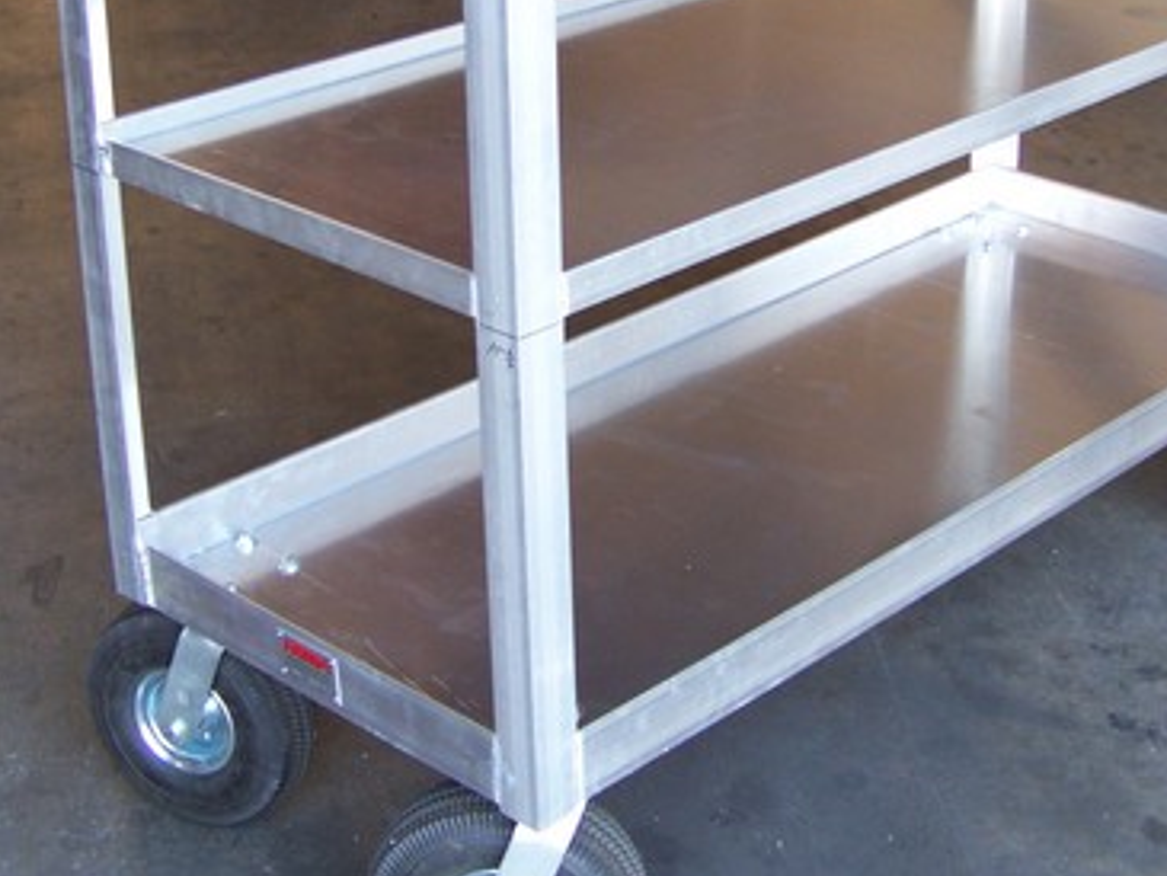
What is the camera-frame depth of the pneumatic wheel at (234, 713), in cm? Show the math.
Opposite edges: (93, 657), (300, 775)
Actual span across the line of sight ≈ 25.2 cm
Apparent span = sqrt((300 - 93)^2 + (775 - 657)^2) = 238 px
Focal length ≈ 2330 px
Distance from the camera = focal length * actual span / apparent span = 2330 * 25.2 / 238 = 246.7 cm
